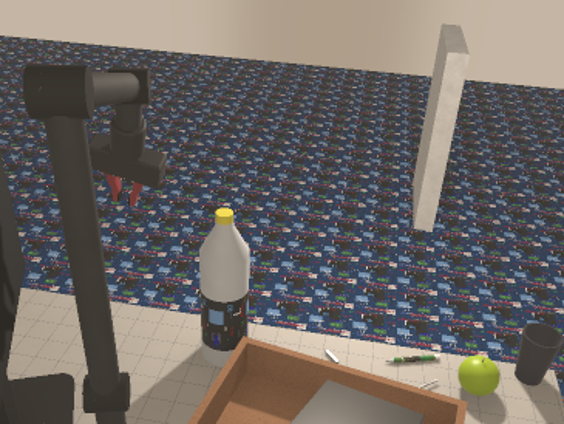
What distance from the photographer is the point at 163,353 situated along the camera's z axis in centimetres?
116.4

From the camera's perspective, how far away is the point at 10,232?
1.051 m

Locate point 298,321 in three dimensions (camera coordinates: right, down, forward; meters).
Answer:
(0.066, 0.428, 2.379)

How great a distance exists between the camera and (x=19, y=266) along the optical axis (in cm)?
110.3

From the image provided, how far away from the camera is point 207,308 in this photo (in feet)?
3.553

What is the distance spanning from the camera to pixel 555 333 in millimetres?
1123

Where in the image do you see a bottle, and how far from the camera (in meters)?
[223,290], 1.050 meters

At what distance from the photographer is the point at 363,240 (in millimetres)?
2910

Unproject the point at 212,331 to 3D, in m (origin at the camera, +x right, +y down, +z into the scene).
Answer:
(-0.127, 0.219, 1.104)

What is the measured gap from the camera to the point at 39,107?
0.586 m

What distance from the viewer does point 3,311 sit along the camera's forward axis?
3.095 feet

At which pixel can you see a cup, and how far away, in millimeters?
(535,355), 1097 millimeters
